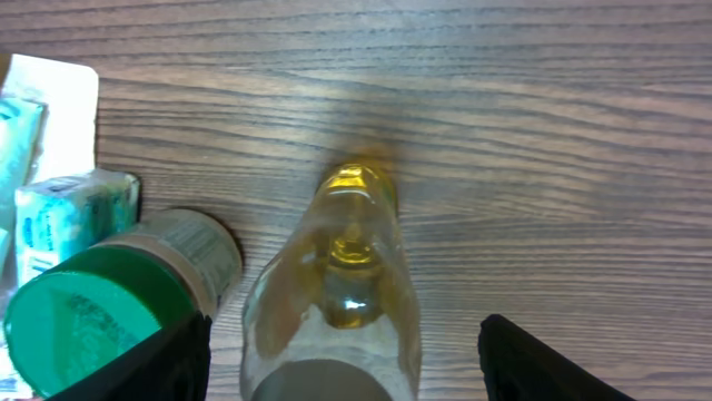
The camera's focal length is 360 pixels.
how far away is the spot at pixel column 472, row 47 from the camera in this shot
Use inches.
Approximately 7.1 in.
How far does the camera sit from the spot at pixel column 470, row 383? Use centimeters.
Approximately 22.8 cm.
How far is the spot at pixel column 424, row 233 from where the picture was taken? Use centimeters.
Approximately 20.5 cm.
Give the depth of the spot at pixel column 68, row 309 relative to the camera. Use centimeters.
The depth is 13.3 cm.
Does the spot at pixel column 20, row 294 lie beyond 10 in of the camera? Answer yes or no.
no
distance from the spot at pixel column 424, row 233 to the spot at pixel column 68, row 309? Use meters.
Roughly 0.165 m.
